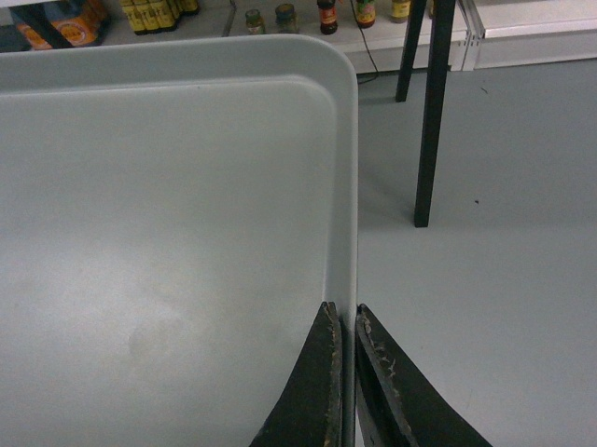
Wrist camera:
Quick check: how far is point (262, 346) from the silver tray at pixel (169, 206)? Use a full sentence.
The real-world distance between point (262, 346) and the silver tray at pixel (169, 206) is approximately 61 millimetres.
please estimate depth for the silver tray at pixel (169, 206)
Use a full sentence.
The silver tray at pixel (169, 206) is at a depth of 131 millimetres.
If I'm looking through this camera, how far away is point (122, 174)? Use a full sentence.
The photo places point (122, 174) at a depth of 140 millimetres.
